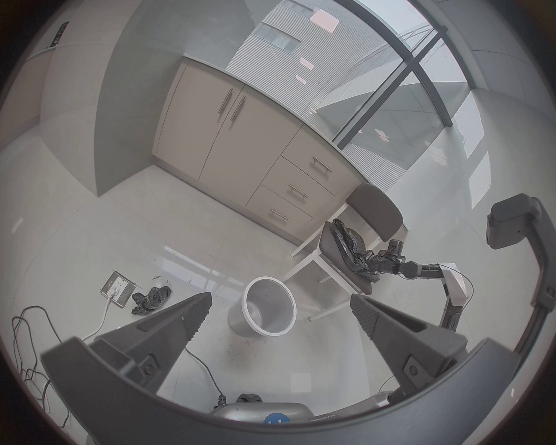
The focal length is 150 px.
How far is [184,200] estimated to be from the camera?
0.889 meters

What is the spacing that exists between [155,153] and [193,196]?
0.410 m

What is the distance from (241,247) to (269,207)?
33.4cm

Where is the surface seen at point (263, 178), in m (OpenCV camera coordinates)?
(-0.093, -0.277, 0.909)

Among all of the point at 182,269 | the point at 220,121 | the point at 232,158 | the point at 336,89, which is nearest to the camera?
the point at 182,269

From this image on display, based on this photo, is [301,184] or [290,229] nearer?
[301,184]

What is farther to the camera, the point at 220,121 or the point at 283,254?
the point at 283,254

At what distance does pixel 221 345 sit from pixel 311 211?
3.070ft

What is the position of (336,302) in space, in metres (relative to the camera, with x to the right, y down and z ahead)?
(0.486, 0.664, 1.117)

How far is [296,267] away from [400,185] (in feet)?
4.857

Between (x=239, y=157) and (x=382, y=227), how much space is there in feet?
3.216

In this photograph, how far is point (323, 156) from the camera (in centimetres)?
80.1

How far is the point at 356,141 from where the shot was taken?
117.4 cm

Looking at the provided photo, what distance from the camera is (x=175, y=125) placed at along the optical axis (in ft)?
2.261

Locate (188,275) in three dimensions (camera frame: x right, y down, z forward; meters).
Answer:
(-0.422, 0.249, 0.622)

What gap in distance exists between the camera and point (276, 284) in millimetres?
611

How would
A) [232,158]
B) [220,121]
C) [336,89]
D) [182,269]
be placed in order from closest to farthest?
1. [182,269]
2. [220,121]
3. [232,158]
4. [336,89]

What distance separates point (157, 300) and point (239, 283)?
0.419 meters

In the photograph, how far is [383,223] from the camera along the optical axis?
81.6 cm

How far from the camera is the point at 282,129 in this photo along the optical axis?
72.6cm

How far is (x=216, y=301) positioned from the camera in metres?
0.625

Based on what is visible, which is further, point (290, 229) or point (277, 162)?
point (290, 229)

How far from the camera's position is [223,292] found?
67.3 cm
